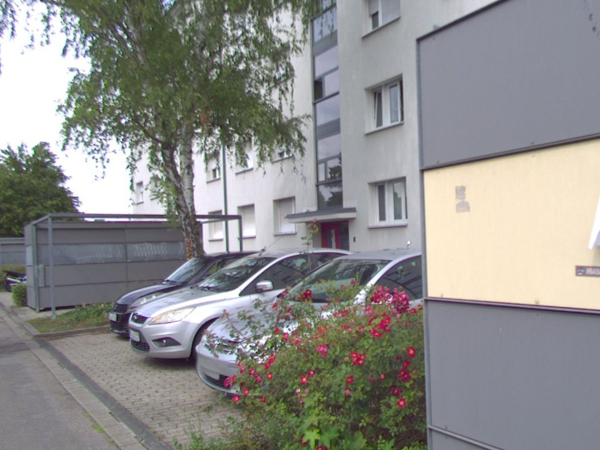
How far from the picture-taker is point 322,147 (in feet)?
61.9

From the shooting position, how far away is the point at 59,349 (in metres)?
9.34

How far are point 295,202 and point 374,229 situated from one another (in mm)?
4634

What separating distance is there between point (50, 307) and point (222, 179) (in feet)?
37.3

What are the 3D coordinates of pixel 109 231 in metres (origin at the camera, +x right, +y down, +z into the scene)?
(-5.26, 0.20, 15.93)

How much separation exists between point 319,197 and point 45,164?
22399mm

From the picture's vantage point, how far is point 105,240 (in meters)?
15.9

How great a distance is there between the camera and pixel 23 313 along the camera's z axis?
15.4 m

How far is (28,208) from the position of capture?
33.5m

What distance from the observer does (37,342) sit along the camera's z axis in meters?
10.1

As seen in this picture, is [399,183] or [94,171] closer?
[94,171]

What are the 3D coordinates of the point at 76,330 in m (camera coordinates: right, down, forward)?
(-4.26, 2.00, 11.02)

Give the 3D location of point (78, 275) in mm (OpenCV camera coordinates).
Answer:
(-5942, 1339, 15531)

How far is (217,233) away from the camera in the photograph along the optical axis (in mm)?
26796

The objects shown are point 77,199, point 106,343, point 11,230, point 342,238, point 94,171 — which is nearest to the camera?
point 106,343

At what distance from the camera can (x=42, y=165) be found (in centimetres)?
3455

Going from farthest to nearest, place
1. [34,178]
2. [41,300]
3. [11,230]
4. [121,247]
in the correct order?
[34,178] > [11,230] > [121,247] > [41,300]

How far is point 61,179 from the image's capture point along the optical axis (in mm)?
35175

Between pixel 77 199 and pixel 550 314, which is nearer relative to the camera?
pixel 550 314

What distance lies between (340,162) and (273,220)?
11.8ft

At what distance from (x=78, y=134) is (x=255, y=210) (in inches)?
526

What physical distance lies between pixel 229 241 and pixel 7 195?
14.5 m

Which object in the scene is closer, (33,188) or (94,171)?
(94,171)
